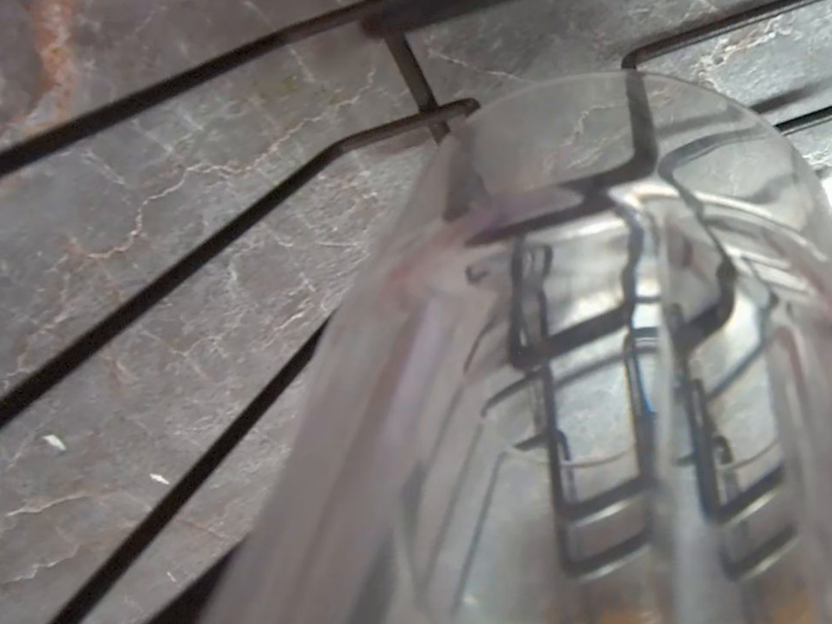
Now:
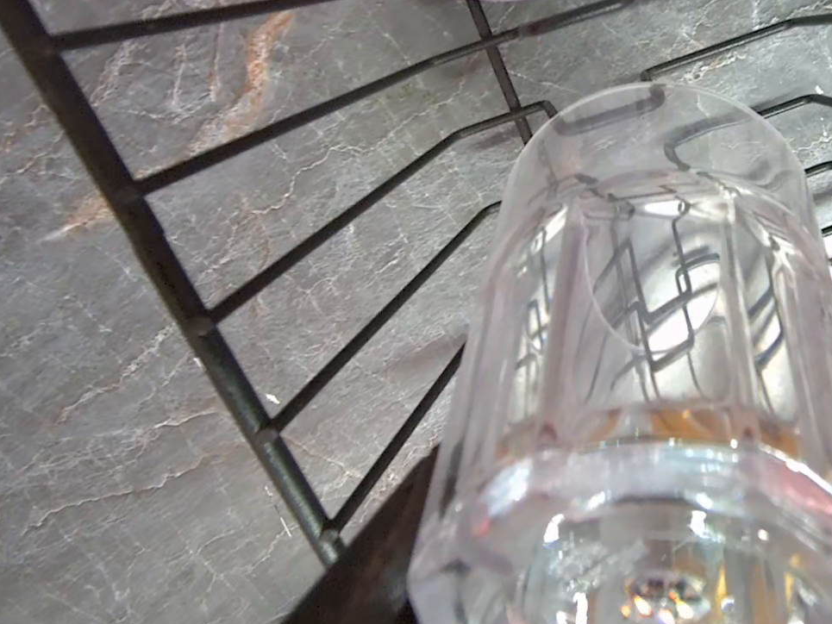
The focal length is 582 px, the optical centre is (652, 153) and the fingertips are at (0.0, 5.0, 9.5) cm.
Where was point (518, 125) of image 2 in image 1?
[434, 132]
